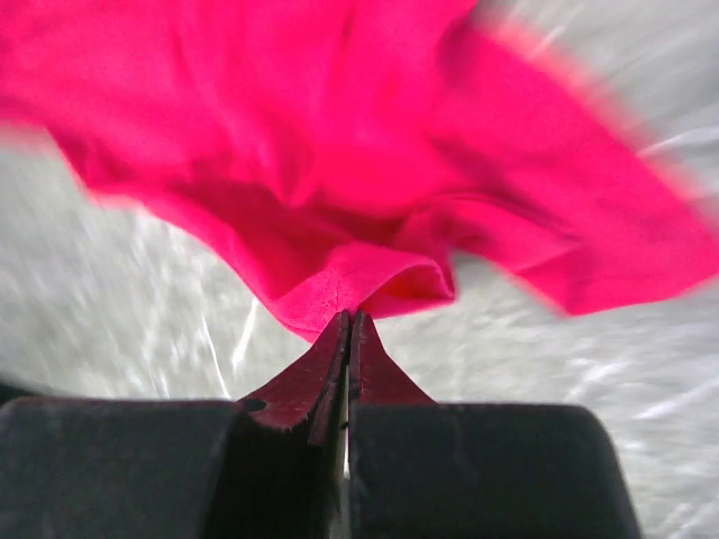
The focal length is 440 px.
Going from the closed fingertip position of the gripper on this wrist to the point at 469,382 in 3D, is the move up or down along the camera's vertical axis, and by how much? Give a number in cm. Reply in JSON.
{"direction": "down", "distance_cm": 6.5}

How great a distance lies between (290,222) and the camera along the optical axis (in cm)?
27.6

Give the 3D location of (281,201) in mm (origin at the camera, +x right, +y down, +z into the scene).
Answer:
(-54, -41, 277)

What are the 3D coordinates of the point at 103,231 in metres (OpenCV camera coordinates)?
(-0.214, -0.029, 0.355)

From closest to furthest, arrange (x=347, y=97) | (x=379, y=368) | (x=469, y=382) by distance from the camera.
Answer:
(x=379, y=368) → (x=347, y=97) → (x=469, y=382)

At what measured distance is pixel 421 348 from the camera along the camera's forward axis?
1.040ft

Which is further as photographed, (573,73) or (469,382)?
(469,382)

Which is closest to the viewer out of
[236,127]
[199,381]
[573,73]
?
[573,73]

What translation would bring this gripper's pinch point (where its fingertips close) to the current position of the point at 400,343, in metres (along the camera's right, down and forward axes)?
(0.029, 0.036, 0.170)

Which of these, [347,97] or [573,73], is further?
[347,97]

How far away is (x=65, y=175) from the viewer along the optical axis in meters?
0.339

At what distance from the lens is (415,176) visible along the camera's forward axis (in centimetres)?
25.1

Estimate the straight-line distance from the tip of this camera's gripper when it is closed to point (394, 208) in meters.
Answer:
0.126

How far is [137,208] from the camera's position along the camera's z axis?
333mm

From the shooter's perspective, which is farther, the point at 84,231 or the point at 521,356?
the point at 84,231

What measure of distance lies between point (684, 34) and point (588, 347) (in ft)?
0.580

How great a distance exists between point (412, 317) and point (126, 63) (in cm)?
24.4

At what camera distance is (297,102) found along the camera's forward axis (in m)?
0.252

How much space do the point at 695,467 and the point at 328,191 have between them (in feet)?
1.012

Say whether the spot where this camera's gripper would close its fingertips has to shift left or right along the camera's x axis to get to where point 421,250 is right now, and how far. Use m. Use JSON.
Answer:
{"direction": "right", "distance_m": 0.037}

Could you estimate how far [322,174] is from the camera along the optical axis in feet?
0.870

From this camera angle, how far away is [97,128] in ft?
0.955

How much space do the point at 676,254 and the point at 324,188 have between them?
0.653ft

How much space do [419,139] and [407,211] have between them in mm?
42

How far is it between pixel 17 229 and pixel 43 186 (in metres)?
0.065

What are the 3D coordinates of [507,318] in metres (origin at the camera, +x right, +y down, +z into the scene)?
(0.091, 0.033, 0.287)

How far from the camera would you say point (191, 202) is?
0.286 meters
